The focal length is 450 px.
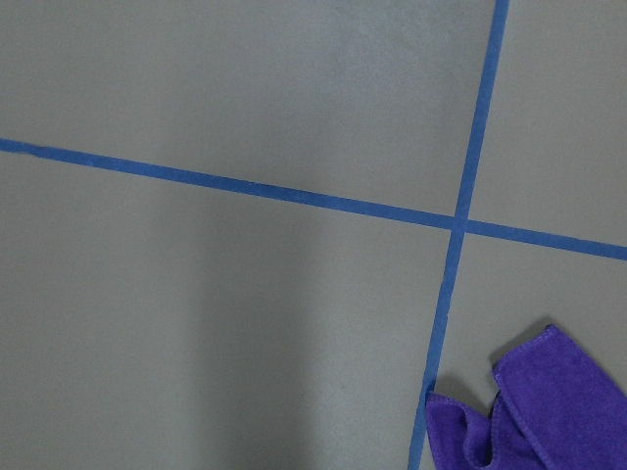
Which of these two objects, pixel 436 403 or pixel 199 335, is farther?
pixel 199 335

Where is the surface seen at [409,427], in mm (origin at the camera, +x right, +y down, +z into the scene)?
(72, 149, 348)

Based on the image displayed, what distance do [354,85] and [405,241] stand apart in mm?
124

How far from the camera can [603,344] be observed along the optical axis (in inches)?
13.37

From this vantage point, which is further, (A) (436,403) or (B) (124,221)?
(B) (124,221)

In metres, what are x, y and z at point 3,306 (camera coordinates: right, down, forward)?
(-0.250, 0.059, 0.362)

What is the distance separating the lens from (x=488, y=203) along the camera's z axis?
1.110 ft

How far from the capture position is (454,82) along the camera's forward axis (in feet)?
1.11

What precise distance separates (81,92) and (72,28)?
0.166ft

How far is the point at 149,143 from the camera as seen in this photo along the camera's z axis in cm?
35.2

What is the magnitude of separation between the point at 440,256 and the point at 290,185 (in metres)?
0.12

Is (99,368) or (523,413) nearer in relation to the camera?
(523,413)

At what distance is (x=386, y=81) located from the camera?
1.117 ft

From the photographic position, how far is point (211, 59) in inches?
13.68

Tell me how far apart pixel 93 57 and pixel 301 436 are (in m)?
0.34

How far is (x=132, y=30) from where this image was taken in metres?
0.35

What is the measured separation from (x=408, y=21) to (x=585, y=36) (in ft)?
0.43

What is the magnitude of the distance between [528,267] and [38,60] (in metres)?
0.41

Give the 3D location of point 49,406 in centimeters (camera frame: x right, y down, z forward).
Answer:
(-21.3, 13.9, 36.2)

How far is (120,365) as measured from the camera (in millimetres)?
357

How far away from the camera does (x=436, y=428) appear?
13.35 inches
